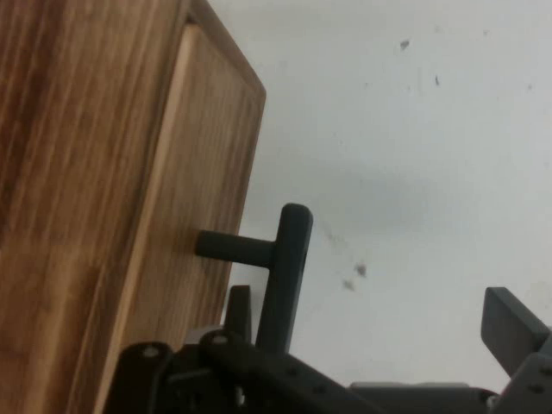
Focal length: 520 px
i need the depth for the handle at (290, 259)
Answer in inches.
About 9.7 in.
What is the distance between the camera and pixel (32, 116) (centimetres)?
Its depth is about 22.0 cm.
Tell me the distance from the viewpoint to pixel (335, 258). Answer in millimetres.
It's roughly 315 mm from the lens.
